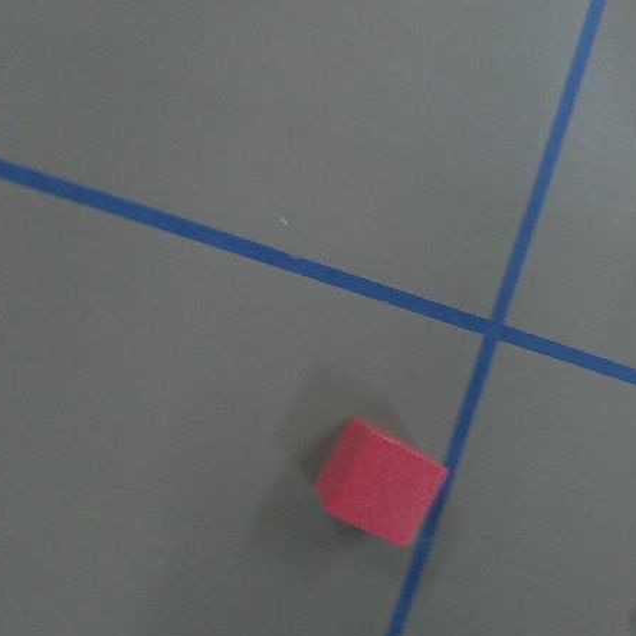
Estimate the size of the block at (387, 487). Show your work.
True size ≈ 6.5 cm
Edges: (328, 458), (429, 508)
Size in pixels = √((429 - 328)² + (508 - 458)²) = 113 px
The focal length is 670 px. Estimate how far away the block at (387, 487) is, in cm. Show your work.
Distance = focal length · true size / size in pixels = 670 · 6.5 / 113 = 38.5 cm
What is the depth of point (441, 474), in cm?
36.0
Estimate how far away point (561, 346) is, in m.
0.428
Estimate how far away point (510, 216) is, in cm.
41.5
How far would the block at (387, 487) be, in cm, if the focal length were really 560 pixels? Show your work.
Distance = focal length · true size / size in pixels = 560 · 6.5 / 113 = 32.2 cm
